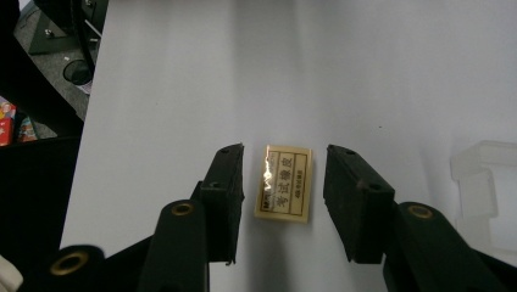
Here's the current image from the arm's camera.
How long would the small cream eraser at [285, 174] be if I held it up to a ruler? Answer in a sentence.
The span of the small cream eraser at [285, 174] along its longest direction is 3 centimetres.
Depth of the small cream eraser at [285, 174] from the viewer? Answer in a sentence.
The small cream eraser at [285, 174] lies at roughly 12 centimetres from the camera.
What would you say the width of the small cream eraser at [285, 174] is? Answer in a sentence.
The small cream eraser at [285, 174] has a width of 2 centimetres.
